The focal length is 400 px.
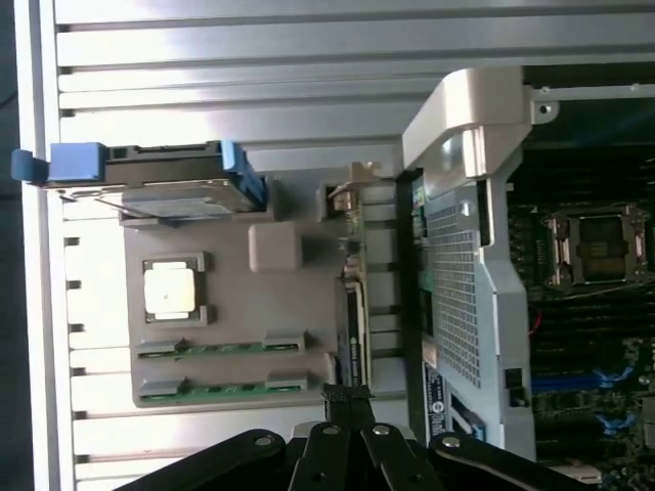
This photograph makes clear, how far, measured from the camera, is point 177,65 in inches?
14.87

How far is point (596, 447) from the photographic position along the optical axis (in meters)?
0.358

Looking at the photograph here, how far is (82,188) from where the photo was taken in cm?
21.9

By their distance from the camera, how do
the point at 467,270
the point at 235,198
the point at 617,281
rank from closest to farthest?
the point at 467,270 → the point at 235,198 → the point at 617,281

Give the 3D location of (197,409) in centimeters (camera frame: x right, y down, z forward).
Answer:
(-11.9, 14.6, 36.7)

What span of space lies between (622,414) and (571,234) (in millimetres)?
170

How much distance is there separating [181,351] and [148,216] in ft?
0.391

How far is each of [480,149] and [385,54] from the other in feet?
0.708

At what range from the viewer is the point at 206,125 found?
0.377 m

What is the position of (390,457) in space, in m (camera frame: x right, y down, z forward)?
(0.015, 0.048, 0.093)

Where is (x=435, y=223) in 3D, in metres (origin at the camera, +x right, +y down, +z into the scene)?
(0.082, -0.020, 0.302)

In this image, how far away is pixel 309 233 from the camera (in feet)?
1.204

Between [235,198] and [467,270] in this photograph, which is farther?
[235,198]

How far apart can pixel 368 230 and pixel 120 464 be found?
1.029 feet

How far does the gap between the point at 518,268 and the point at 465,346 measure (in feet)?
0.462

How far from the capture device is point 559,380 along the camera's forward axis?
0.355 m

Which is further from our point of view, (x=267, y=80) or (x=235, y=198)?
(x=267, y=80)

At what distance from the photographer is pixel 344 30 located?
0.382 m

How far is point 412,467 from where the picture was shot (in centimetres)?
8.8

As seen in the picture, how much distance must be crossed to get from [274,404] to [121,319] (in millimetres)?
161

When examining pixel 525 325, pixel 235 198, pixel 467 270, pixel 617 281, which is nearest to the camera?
pixel 525 325

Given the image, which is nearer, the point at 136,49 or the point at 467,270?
the point at 467,270

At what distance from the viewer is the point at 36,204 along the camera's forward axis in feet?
1.206
